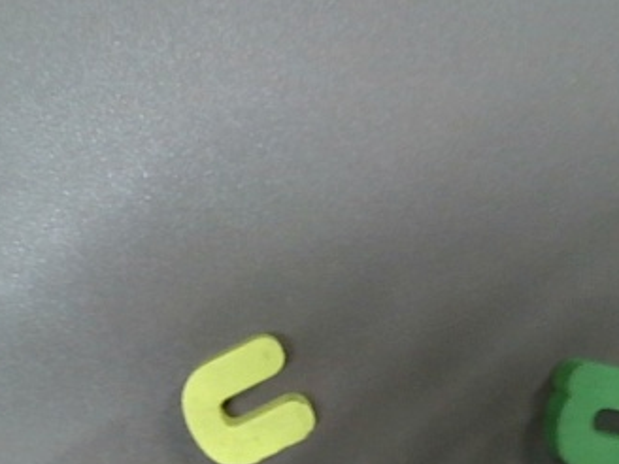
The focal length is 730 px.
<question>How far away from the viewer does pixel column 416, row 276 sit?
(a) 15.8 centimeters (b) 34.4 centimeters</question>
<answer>(a) 15.8 centimeters</answer>
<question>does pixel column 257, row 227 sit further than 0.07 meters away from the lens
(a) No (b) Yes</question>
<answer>(b) Yes</answer>
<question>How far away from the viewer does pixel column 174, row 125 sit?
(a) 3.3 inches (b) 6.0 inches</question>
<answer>(b) 6.0 inches</answer>
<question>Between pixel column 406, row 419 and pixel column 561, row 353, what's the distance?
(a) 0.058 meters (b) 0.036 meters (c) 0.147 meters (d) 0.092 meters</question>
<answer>(b) 0.036 meters</answer>
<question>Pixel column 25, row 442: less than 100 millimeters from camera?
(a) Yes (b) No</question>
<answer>(b) No</answer>
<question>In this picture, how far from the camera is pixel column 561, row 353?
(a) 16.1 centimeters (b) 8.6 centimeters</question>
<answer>(a) 16.1 centimeters</answer>
